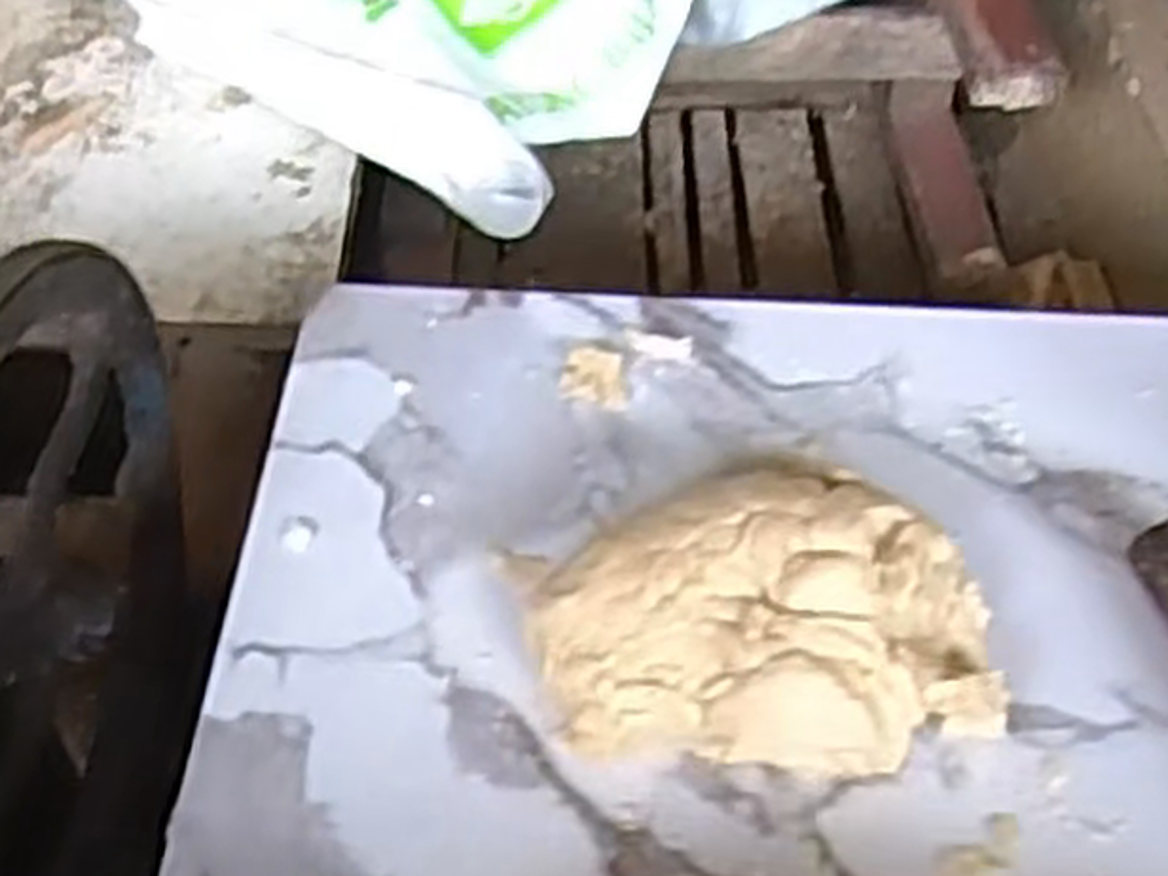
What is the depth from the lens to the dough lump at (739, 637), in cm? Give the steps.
Edge pixels: (527, 617), (989, 617)
Real size across the line of sight ≈ 14.9 cm
Size in the image = 989 − 527 = 462 px
Focal length ≈ 1460 px
Depth = focal length × real size ÷ size in the image = 1460 × 14.9 ÷ 462 = 47.1 cm
